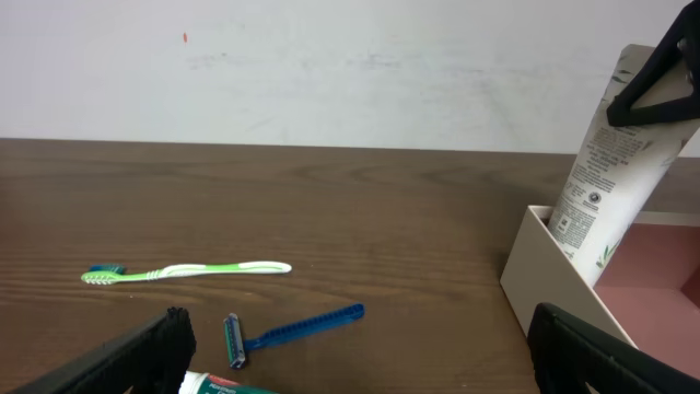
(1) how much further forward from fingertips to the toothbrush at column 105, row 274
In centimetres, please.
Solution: Roughly 19.3 cm
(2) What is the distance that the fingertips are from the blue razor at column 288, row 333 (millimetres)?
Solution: Roughly 211 mm
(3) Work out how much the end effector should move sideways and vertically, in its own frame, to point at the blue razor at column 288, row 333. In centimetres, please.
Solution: Left by 5.2 cm, down by 15.1 cm
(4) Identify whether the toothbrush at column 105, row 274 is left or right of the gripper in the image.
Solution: Left
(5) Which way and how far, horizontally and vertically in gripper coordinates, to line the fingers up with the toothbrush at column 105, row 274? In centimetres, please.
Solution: Left by 23.2 cm, down by 13.7 cm
